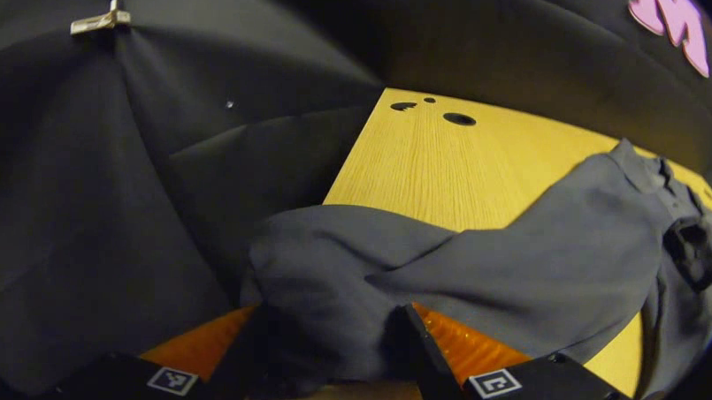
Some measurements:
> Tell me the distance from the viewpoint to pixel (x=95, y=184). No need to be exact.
10 in
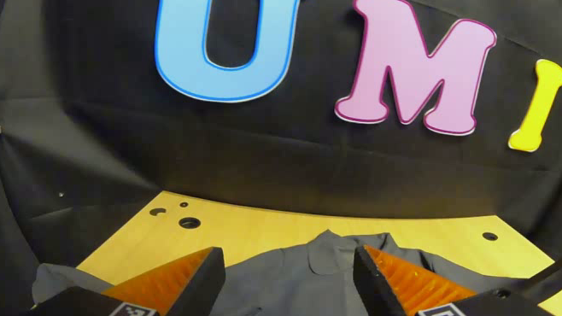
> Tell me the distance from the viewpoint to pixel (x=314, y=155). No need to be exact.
24 in
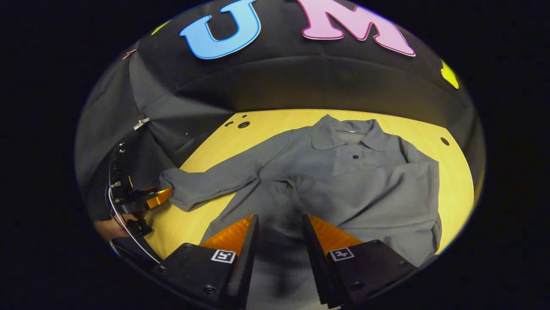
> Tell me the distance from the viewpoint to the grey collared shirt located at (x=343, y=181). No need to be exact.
10 in
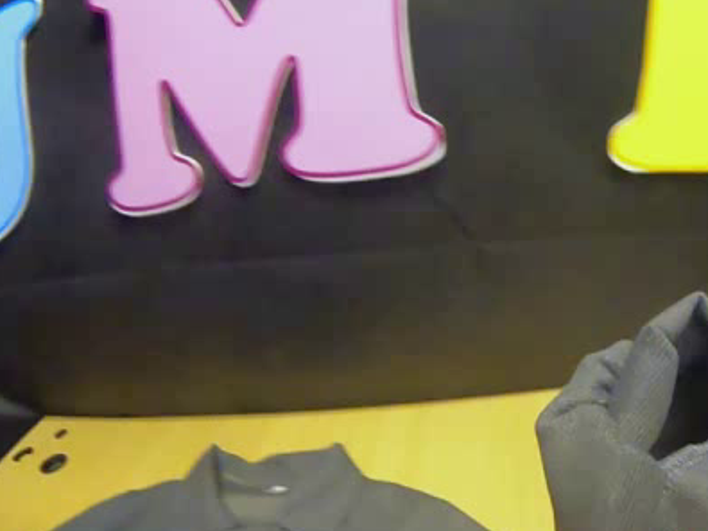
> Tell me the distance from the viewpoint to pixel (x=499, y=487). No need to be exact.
20 in
